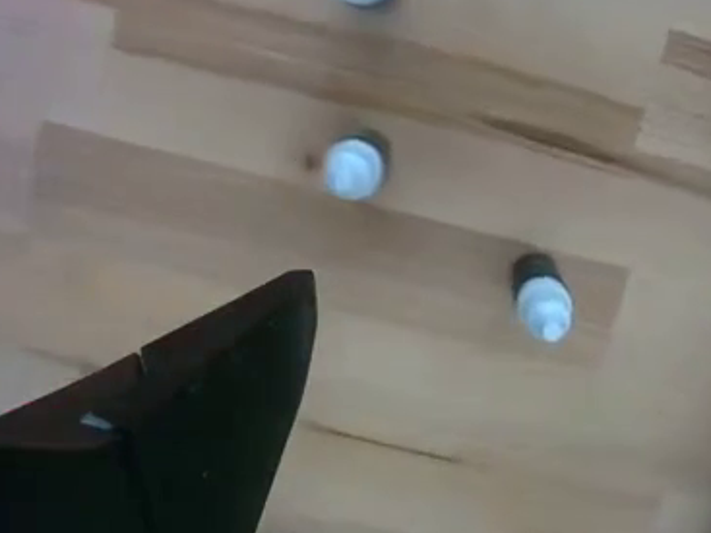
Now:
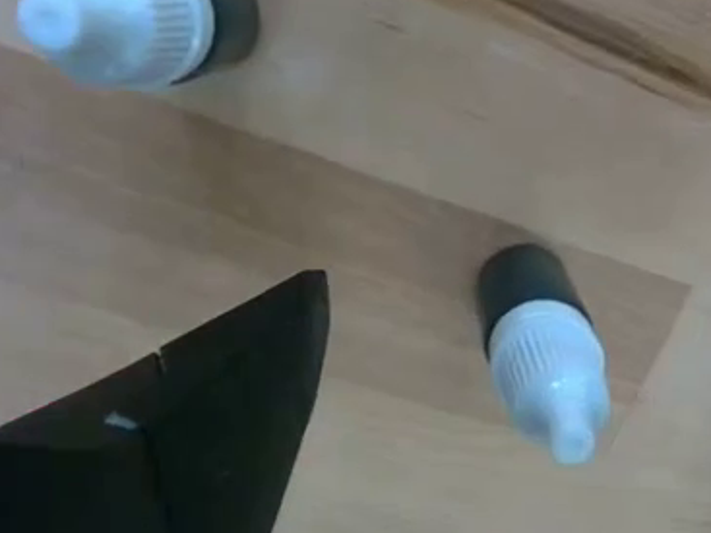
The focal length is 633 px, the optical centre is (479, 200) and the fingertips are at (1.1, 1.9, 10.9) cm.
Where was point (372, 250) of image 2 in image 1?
[452, 262]
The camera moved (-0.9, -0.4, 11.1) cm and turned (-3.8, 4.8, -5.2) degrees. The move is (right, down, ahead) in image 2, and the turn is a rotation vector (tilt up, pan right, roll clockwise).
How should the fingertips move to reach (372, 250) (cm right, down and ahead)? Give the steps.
Same point in image 1: (452, 262)
Lens distortion: small
Corrected for the turn = (452, 262) rotated by (3.8, -4.8, 5.2) degrees = (395, 215)
Shift in y = 215 - 250 = -35 px
Pixels from centre = 215 - 200 = 15 px
Depth = (focal length × move down - pixels from centre × move ahead) / shift = (633 × (-0.4) - 15 × 11.1) / (-35) = (-253.2 - 166.5) / (-35) = -419.7 / (-35) = 12.0 cm
Right of the camera = (x - centre x) × depth / focal length = (372 - 479) × 12.0 / 633 = -2.0 cm
Down from the camera = (y - centre y) × depth / focal length = (250 - 200) × 12.0 / 633 = 0.9 cm
Offset = (right, down, depth) - fingertips = (-2.0, 0.9, 12.0) - (1.1, 1.9, 10.9) = (-3.1, -1.0, 1.1) cm
Between the fingers? maybe
